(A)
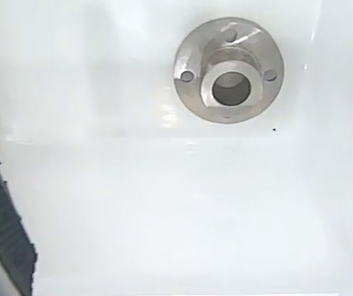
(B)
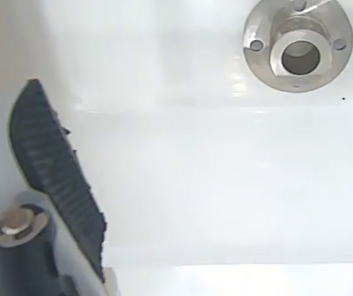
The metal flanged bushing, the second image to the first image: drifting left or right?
left
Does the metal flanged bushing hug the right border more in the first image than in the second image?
no
